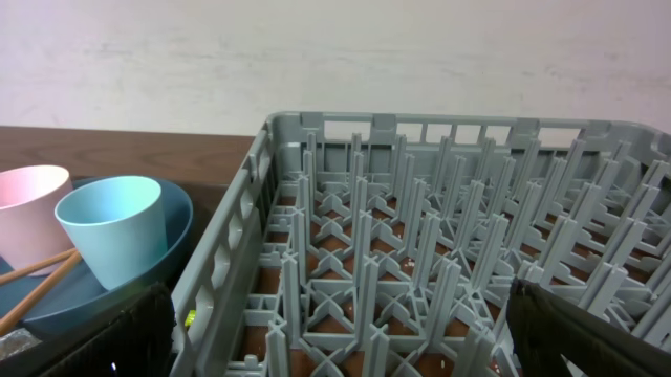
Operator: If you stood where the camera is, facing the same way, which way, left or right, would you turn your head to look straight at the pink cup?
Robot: left
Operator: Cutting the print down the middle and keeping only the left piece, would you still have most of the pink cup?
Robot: yes
